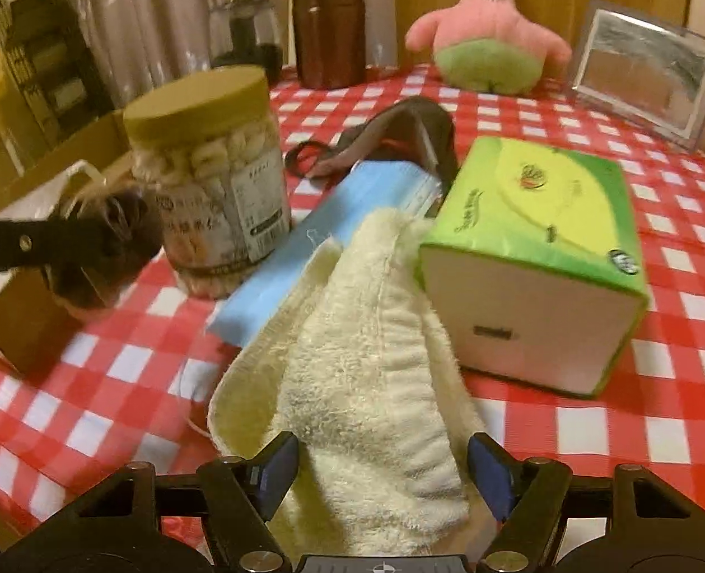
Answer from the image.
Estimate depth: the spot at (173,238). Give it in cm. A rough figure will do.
about 25 cm

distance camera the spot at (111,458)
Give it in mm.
about 194 mm

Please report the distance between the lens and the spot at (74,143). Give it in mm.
about 436 mm

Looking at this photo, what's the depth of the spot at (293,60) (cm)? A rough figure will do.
about 71 cm

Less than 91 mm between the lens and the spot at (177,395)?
no

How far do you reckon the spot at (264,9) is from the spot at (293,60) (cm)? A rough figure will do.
about 15 cm

